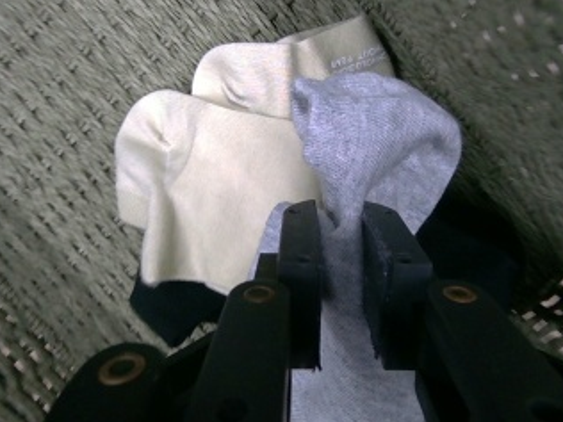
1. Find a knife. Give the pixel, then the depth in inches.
No knife in this image
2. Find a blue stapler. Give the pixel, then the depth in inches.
Not in the image
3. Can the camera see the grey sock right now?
Yes
